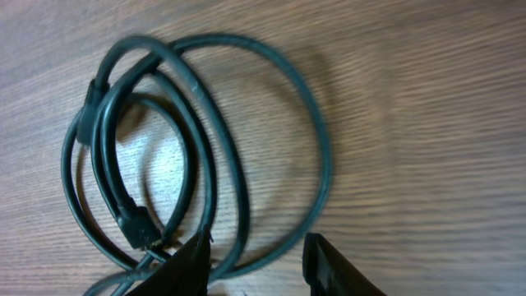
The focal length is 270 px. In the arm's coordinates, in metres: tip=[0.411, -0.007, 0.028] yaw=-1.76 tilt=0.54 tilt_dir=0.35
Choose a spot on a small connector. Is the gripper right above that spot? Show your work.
Small connector: at (141, 233)
Where the gripper would land: (284, 219)
Offset right in the image ≈ -0.074 m
Offset up in the image ≈ -0.009 m
Image right, in the arm's axes = (cos(yaw), sin(yaw)) = (cos(-1.76), sin(-1.76)) = (-0.188, -0.982)
Image up, in the arm's axes = (-sin(yaw), cos(yaw)) = (0.982, -0.188)
Move = offset right × image right + offset up × image up = -0.074 × (-0.188, -0.982) + (-0.009) × (0.982, -0.188) = (0.005, 0.074) m
Target = tip + move = (0.411, -0.007) + (0.005, 0.074) = (0.416, 0.067) m
Length of the move = √(0.005² + 0.074²) = 0.074 m
Lined up (within 0.02 m)? 0.074 ≥ 0.02, so no
